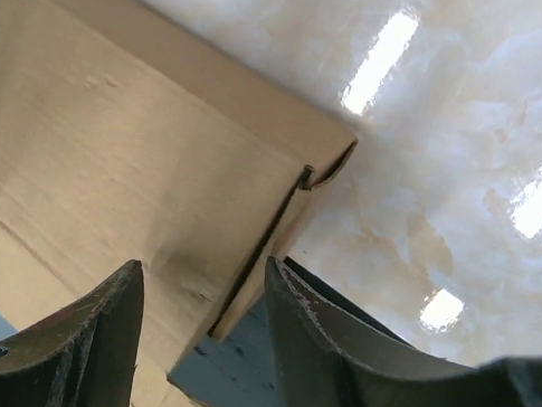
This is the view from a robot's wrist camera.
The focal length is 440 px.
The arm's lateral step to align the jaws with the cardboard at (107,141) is 0.035 m to the left.
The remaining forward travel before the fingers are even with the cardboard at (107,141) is 0.040 m.
